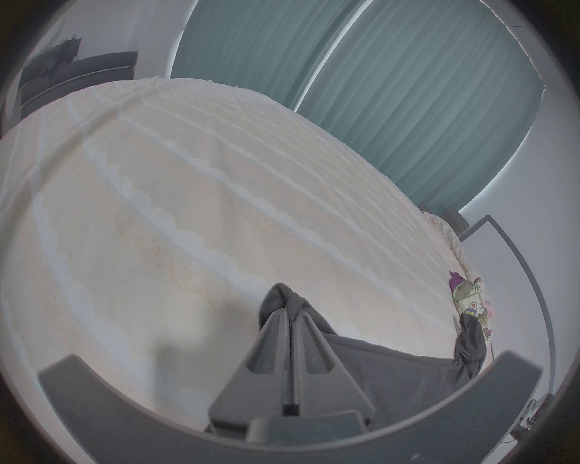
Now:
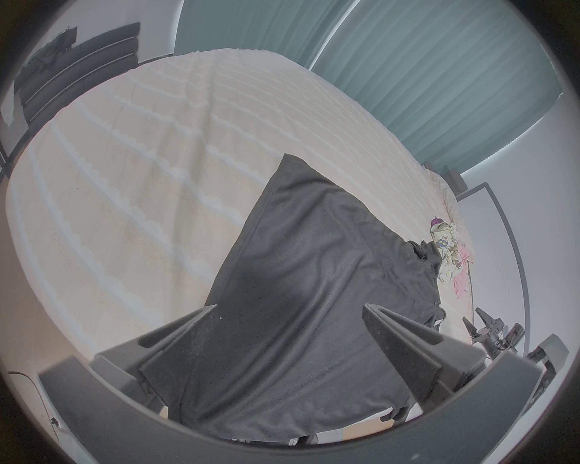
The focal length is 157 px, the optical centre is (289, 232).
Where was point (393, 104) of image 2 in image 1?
[384, 144]
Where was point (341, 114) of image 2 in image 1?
[325, 148]
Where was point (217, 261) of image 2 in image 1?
out of view
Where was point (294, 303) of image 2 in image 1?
out of view
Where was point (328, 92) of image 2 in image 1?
[311, 126]
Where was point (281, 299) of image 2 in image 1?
out of view
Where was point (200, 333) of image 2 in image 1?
on the gripper
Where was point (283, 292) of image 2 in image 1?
out of view
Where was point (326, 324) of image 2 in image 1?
out of view
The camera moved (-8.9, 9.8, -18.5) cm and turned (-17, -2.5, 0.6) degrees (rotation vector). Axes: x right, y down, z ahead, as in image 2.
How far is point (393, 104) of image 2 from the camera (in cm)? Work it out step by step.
Same point in image 1: (384, 144)
Lens distortion: too large to triangulate
Depth by eye ≈ 94.2 cm
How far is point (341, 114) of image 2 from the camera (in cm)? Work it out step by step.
Same point in image 1: (325, 148)
Lens distortion: too large to triangulate
Depth by eye ≈ 53.4 cm
